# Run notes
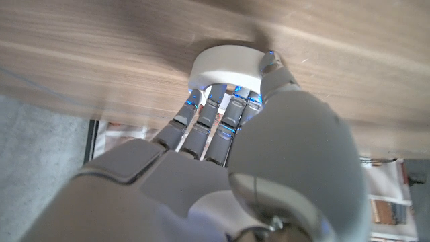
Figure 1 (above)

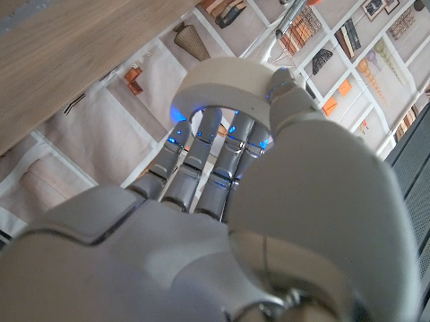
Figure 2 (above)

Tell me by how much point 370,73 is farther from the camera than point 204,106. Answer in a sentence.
Along the viewing axis, point 370,73 lies beyond point 204,106 by 64.7 cm.
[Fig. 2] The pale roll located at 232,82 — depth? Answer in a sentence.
Along the camera's viewing axis, the pale roll located at 232,82 is 12.3 cm out.
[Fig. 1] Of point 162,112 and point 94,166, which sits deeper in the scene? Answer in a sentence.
Of point 162,112 and point 94,166, the one farther from the camera is point 162,112.
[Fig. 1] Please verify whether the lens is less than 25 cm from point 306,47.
yep
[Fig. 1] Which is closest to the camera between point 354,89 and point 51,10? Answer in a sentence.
Between point 354,89 and point 51,10, the lens is nearest to point 51,10.
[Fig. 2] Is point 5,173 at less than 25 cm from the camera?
nope
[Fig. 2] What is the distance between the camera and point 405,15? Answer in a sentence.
Point 405,15 has a depth from the camera of 84.7 cm.
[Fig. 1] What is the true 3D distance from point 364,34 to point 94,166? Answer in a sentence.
The distance of point 364,34 from point 94,166 is about 15.6 cm.
